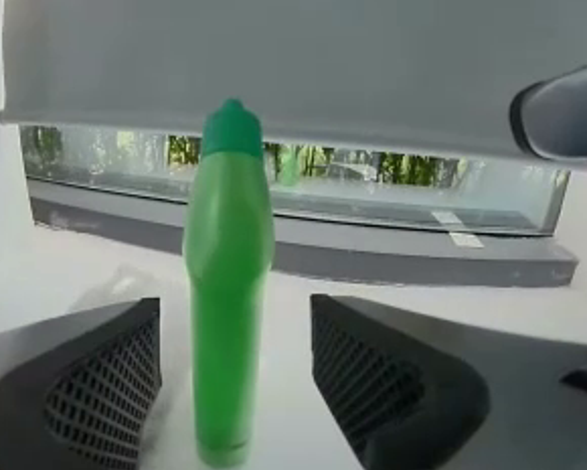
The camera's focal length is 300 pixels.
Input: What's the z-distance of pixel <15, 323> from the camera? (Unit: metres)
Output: I'd estimate 0.277 metres.
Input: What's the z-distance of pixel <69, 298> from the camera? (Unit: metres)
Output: I'd estimate 0.325 metres.
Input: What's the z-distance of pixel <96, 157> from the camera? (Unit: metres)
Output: I'd estimate 0.505 metres.
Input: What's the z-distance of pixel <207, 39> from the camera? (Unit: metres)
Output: I'd estimate 0.219 metres.
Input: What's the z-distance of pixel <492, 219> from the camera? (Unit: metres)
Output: I'd estimate 0.510 metres.
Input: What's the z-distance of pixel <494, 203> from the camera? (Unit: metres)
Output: I'd estimate 0.516 metres.
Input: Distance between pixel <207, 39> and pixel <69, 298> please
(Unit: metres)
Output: Roughly 0.344 metres.
